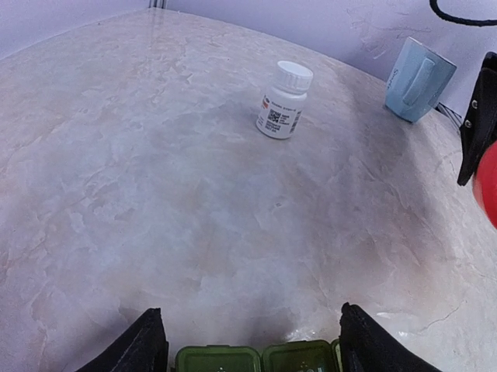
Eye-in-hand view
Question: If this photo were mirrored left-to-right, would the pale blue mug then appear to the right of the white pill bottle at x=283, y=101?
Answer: no

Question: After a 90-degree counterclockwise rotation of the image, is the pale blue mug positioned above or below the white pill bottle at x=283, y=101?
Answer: above

